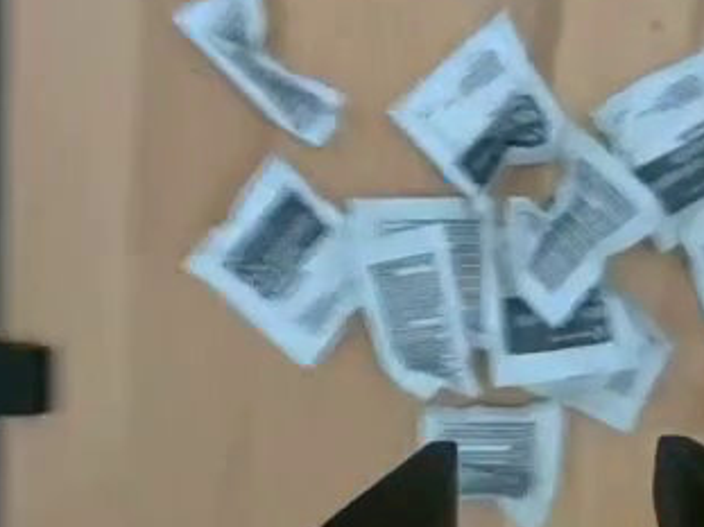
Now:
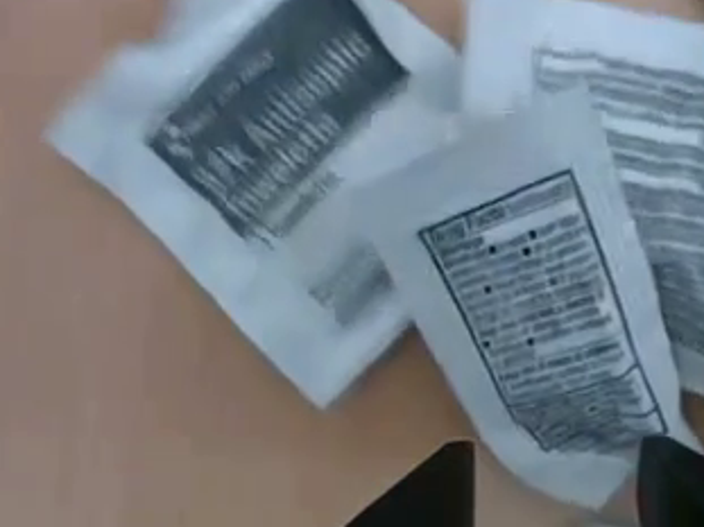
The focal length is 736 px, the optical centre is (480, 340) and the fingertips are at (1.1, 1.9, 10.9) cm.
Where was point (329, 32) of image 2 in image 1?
[294, 215]
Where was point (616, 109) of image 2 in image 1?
[416, 237]
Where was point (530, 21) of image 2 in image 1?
[376, 210]
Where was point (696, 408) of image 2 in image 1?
[472, 352]
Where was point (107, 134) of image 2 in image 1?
[207, 263]
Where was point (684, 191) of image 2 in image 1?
[448, 266]
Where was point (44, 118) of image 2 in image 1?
[179, 259]
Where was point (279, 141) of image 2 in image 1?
[278, 259]
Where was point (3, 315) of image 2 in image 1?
[166, 342]
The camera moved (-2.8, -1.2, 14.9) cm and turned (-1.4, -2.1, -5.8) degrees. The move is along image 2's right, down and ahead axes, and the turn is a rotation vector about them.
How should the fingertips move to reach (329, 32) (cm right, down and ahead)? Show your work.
In image 1: (294, 215)
Lens distortion: small
Corrected for the turn = (294, 215) rotated by (1.4, 2.1, 5.8) degrees = (336, 181)
Disparity in y = 181 - 32 = 149 px
Pixels from centre = 181 - 340 = -159 px
Depth = (focal length * move down - pixels from centre * move ahead) / disparity = (736 * (-1.2) - (-159) * 14.9) / 149 = (-883.2 - (-2369.1)) / 149 = 1485.9 / 149 = 10.0 cm
Right of the camera = (x - centre x) * depth / focal length = (329 - 480) * 10.0 / 736 = -2.1 cm
Down from the camera = (y - centre y) * depth / focal length = (32 - 340) * 10.0 / 736 = -4.2 cm
Offset = (right, down, depth) - fingertips = (-2.1, -4.2, 10.0) - (1.1, 1.9, 10.9) = (-3.2, -6.1, -0.9) cm
Between the fingers? no
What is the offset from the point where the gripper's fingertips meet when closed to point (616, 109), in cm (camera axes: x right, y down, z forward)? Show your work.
In image 1: (416, 237)
Lens distortion: small
Corrected for the turn = (416, 237) rotated by (1.4, 2.1, 5.8) degrees = (455, 214)
Disparity in x = 455 - 616 = -161 px
Pixels from centre = 455 - 480 = -25 px
Depth = (focal length * move right - pixels from centre * move ahead) / disparity = (736 * (-2.8) - (-25) * 14.9) / (-161) = (-2060.8 - (-372.5)) / (-161) = -1688.3 / (-161) = 10.5 cm
Right of the camera = (x - centre x) * depth / focal length = (616 - 480) * 10.5 / 736 = 1.9 cm
Down from the camera = (y - centre y) * depth / focal length = (109 - 340) * 10.5 / 736 = -3.3 cm
Offset = (right, down, depth) - fingertips = (1.9, -3.3, 10.5) - (1.1, 1.9, 10.9) = (0.8, -5.2, -0.4) cm
Between the fingers? no
